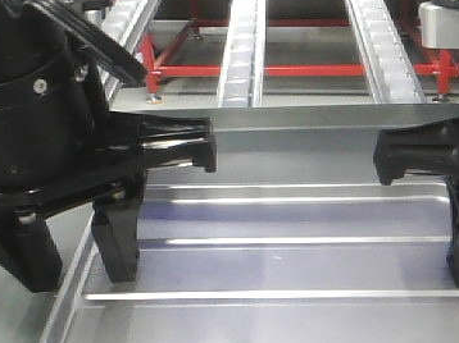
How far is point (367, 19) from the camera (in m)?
0.72
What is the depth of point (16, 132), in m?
0.26
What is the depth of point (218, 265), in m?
0.36
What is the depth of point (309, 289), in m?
0.34
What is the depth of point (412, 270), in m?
0.35
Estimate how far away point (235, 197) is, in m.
0.41
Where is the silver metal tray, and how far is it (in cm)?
(222, 274), 35.6 cm
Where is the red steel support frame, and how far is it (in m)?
(430, 50), 0.333 m
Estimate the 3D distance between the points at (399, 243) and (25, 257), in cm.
20.9
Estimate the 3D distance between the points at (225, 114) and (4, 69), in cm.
26.6
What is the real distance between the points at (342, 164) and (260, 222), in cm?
9.0
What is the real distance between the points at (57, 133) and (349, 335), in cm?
17.0
